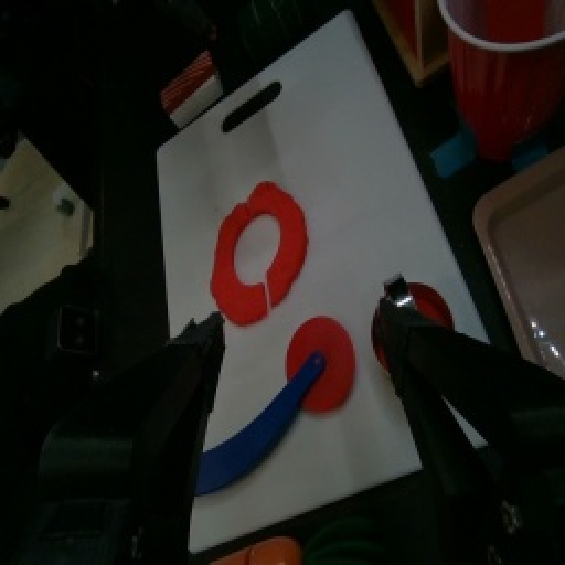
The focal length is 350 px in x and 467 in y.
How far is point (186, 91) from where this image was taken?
0.416 m

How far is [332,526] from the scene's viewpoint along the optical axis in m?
0.234

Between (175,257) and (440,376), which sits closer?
(440,376)

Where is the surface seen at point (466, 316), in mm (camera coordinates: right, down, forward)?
(136, 20, 256)

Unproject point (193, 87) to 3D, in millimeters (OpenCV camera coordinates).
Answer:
(-110, -175, 415)

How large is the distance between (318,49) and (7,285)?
2.048 m

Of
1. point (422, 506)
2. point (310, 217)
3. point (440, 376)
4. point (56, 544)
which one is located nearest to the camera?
point (56, 544)

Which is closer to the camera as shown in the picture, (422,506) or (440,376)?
(440,376)

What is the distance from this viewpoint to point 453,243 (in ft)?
0.901

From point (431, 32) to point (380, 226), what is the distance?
0.130 meters

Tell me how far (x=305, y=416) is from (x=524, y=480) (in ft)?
0.728

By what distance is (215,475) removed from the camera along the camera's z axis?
29.4 centimetres

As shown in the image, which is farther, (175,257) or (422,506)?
(175,257)

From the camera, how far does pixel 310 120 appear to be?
367mm

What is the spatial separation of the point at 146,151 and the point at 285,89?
20.8 centimetres

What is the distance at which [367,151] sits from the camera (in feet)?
1.083

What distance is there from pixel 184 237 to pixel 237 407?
165mm

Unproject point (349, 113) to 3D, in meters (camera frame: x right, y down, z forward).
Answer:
(0.066, -0.127, 0.349)

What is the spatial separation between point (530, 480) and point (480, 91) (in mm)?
211

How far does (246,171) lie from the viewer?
0.384 meters

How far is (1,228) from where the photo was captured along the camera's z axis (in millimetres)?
1989

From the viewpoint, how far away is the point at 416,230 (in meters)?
0.291

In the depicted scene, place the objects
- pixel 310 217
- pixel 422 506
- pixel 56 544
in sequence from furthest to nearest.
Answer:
1. pixel 310 217
2. pixel 422 506
3. pixel 56 544
